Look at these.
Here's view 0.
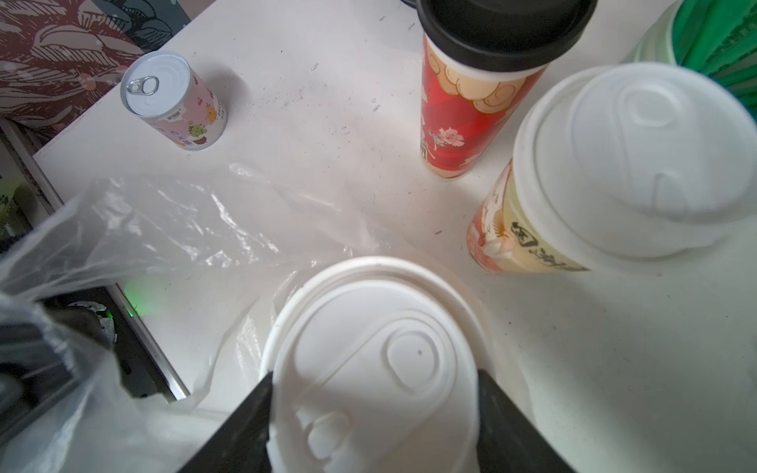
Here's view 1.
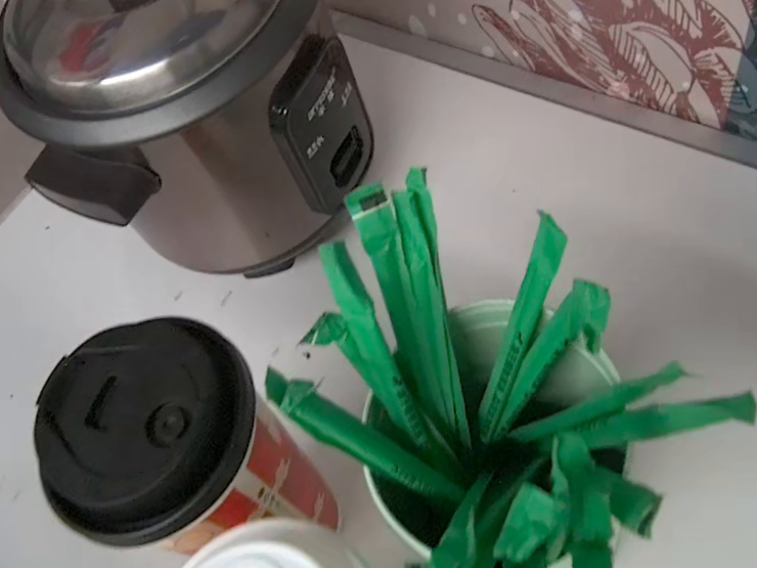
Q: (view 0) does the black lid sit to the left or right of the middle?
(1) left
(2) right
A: 2
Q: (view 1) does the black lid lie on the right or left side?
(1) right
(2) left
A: 2
